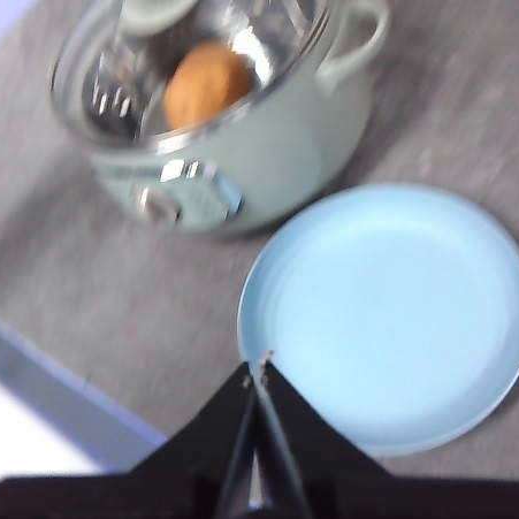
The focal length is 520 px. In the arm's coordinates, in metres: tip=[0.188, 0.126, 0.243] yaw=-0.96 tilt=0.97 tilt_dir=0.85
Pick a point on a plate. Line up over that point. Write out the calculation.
Plate: pixel (389, 299)
Spot straight below the gripper: (377, 505)
Offset right in the image ~ 0.026 m
Offset up in the image ~ 0.135 m
Image right, in the arm's axes = (cos(yaw), sin(yaw)) = (cos(-0.96), sin(-0.96)) = (0.574, -0.819)
Image up, in the arm's axes = (-sin(yaw), cos(yaw)) = (0.819, 0.574)
Move = offset right * image right + offset up * image up = 0.026 * (0.574, -0.819) + 0.135 * (0.819, 0.574) = (0.125, 0.056) m
New position = tip + move = (0.188, 0.126) + (0.125, 0.056) = (0.313, 0.182) m
Distance to move = sqrt(0.125**2 + 0.056**2) = 0.137 m
Lined up before the move (within 0.02 m)? 0.137 >= 0.02, so no
